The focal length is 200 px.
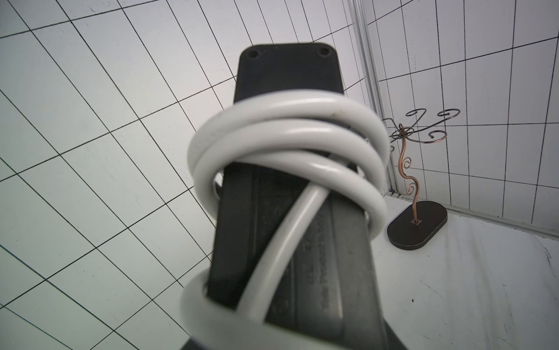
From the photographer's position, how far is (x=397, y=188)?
0.848 metres

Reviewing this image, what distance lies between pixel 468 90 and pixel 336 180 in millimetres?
671

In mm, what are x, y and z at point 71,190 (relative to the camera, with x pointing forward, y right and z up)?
(345, -384, -24)

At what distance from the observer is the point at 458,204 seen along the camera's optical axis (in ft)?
2.244

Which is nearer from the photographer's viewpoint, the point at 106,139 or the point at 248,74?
the point at 248,74

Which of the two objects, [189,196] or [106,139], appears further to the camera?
[189,196]

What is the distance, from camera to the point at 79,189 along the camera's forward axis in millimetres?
350

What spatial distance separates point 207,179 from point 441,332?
584 millimetres

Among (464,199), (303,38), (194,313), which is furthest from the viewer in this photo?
(464,199)

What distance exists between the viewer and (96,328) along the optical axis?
0.395m

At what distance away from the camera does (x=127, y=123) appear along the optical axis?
0.372m

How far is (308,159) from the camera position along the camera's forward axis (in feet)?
0.212

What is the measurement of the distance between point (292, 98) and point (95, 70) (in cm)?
46.0

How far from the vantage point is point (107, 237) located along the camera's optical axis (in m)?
0.383

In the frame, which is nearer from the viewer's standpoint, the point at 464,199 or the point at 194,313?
the point at 194,313

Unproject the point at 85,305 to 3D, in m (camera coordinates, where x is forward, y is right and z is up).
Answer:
(0.379, -0.396, -0.234)

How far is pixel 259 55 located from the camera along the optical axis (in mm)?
96

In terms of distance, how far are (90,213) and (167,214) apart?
0.122m

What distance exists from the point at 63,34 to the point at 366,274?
520 millimetres

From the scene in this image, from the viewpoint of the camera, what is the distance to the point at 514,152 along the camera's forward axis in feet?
1.647

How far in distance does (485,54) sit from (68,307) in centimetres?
100.5

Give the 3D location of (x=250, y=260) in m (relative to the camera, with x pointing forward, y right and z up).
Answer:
(0.062, -0.012, -0.025)

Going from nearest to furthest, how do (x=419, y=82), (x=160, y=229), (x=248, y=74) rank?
(x=248, y=74) → (x=160, y=229) → (x=419, y=82)
